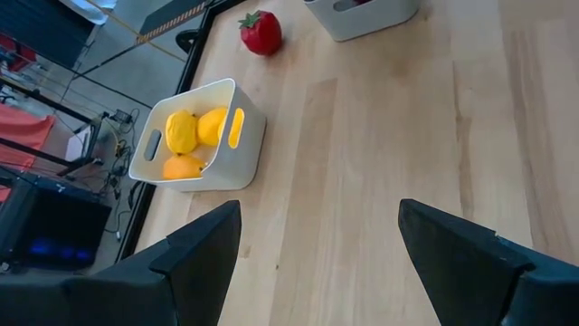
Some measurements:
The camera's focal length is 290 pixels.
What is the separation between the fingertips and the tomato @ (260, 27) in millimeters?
About 433 millimetres.

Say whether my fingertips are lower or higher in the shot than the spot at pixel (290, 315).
Higher.

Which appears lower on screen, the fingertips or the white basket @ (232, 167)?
The fingertips.

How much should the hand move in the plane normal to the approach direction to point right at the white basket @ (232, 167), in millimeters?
Left by 88 millimetres / down by 74 millimetres.

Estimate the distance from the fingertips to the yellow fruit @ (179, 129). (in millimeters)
About 377 millimetres.

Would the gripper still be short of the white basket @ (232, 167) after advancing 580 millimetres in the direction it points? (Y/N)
N.

